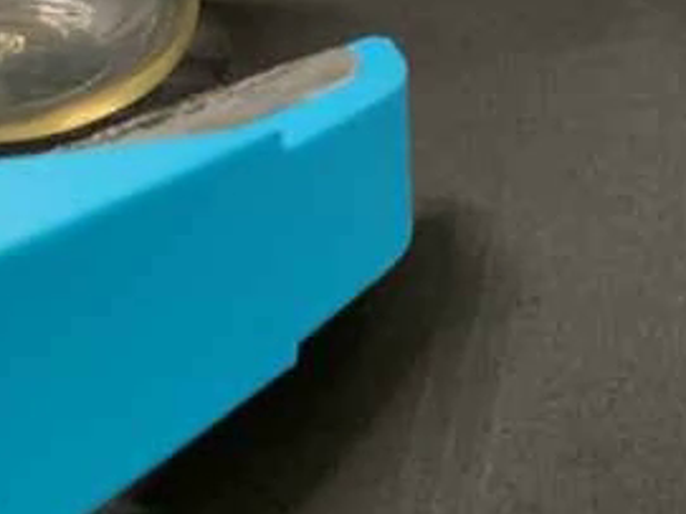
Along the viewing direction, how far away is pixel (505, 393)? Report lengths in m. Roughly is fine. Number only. 0.15
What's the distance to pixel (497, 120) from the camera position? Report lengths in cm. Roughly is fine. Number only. 21
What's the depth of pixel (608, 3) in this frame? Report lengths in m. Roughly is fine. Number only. 0.25
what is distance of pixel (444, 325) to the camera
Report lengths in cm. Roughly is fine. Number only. 17
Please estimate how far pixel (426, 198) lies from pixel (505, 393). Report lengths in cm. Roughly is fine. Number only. 5
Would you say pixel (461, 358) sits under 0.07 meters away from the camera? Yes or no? No.
